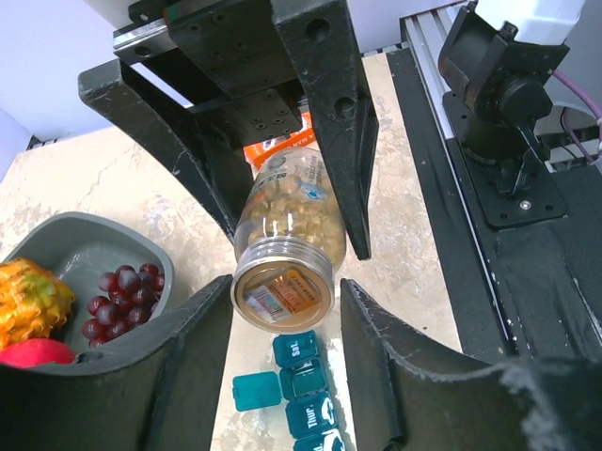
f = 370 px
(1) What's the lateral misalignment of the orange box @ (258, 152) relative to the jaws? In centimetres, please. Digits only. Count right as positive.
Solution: -5.3
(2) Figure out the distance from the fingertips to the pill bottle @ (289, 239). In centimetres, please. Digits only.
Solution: 2.2
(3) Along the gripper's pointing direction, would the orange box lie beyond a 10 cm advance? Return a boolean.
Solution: true
